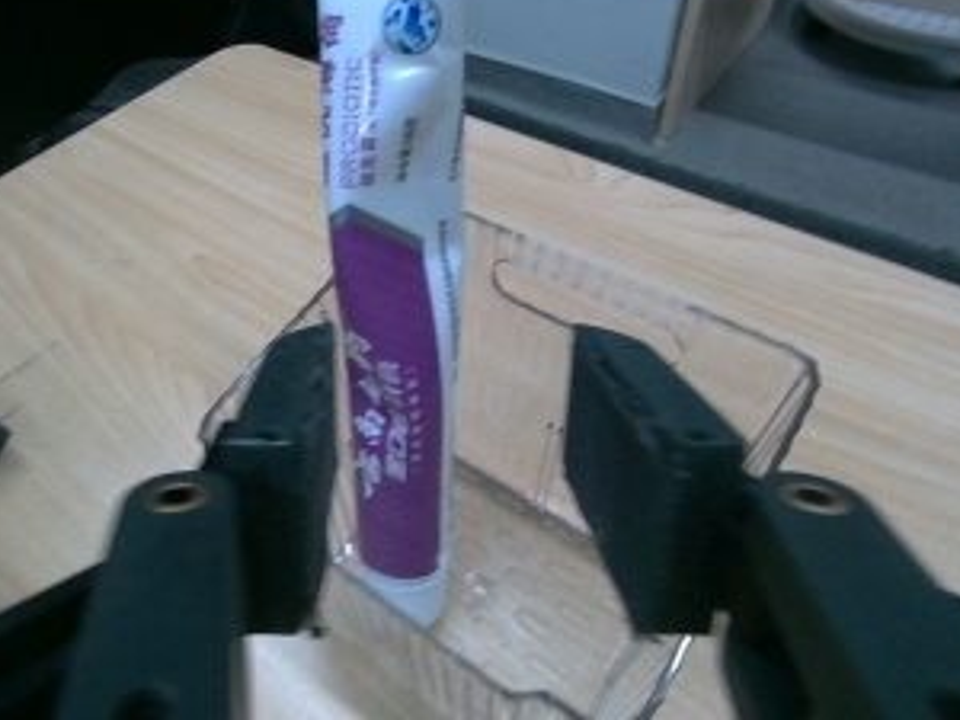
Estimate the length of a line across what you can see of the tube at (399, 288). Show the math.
True size ≈ 2.9 cm
Opposite edges: (337, 288), (459, 288)
Size in pixels = 459 − 337 = 122 px
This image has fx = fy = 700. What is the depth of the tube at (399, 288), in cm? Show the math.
Distance = focal length × true size ÷ size in pixels = 700 × 2.9 ÷ 122 = 16.6 cm
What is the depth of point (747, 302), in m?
0.312
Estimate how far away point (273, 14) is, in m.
1.370
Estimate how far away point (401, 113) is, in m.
0.139
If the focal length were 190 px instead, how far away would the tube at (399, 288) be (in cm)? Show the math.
Distance = focal length × true size ÷ size in pixels = 190 × 2.9 ÷ 122 = 4.5 cm
